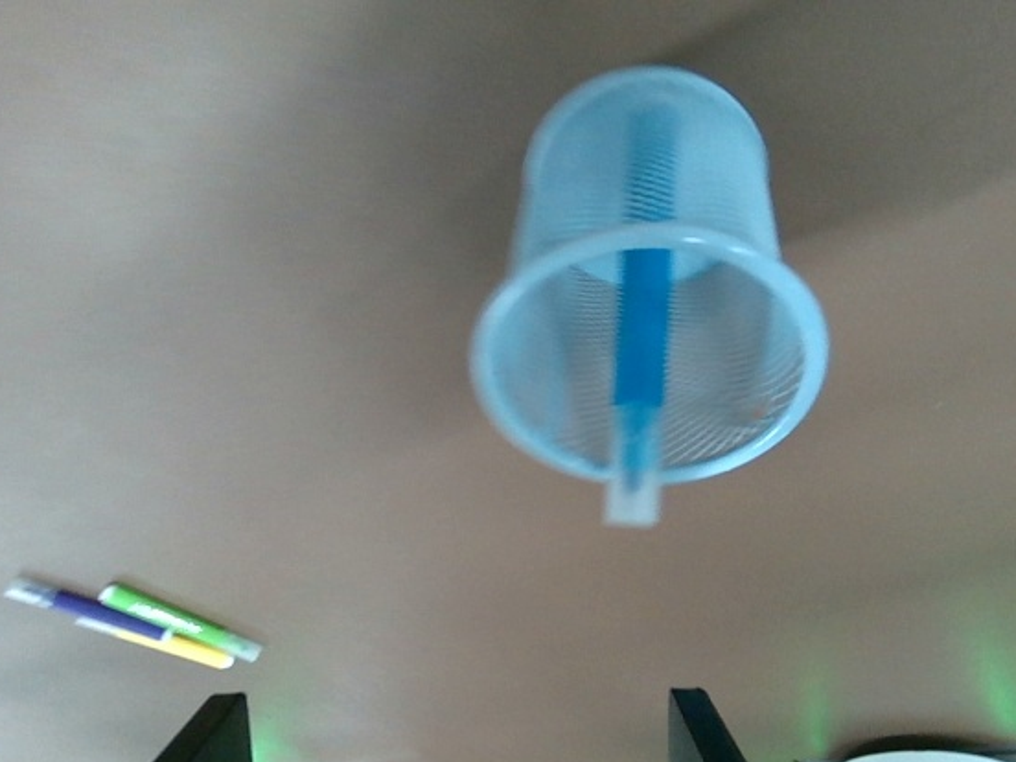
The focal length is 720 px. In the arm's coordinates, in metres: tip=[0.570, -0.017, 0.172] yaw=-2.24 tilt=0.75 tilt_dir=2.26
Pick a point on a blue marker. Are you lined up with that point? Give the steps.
Blue marker: at (646, 341)
Going straight down, the gripper lands at: (520, 438)
Offset right in the picture ≈ 0.035 m
Offset up in the picture ≈ 0.022 m
Picture right, in the arm's axes = (cos(yaw), sin(yaw)) = (cos(-2.24), sin(-2.24)) = (-0.620, -0.784)
Picture up, in the arm's axes = (-sin(yaw), cos(yaw)) = (0.784, -0.620)
Move = offset right × picture right + offset up × picture up = 0.035 × (-0.620, -0.784) + 0.022 × (0.784, -0.620) = (-0.004, -0.041) m
New position = tip + move = (0.570, -0.017) + (-0.004, -0.041) = (0.566, -0.058) m
Length of the move = √((-0.004)² + (-0.041)²) = 0.041 m
Lined up (within 0.02 m)? 0.041 ≥ 0.02, so no
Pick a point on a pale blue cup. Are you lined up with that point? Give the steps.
Pale blue cup: at (726, 183)
Going straight down, the gripper lands at: (520, 438)
Offset right in the picture ≈ 0.048 m
Offset up in the picture ≈ 0.071 m
Picture right, in the arm's axes = (cos(yaw), sin(yaw)) = (cos(-2.24), sin(-2.24)) = (-0.620, -0.784)
Picture up, in the arm's axes = (-sin(yaw), cos(yaw)) = (0.784, -0.620)
Move = offset right × picture right + offset up × picture up = 0.048 × (-0.620, -0.784) + 0.071 × (0.784, -0.620) = (0.026, -0.082) m
New position = tip + move = (0.570, -0.017) + (0.026, -0.082) = (0.596, -0.099) m
Length of the move = √(0.026² + (-0.082)²) = 0.086 m
Lined up (within 0.02 m)? 0.086 ≥ 0.02, so no
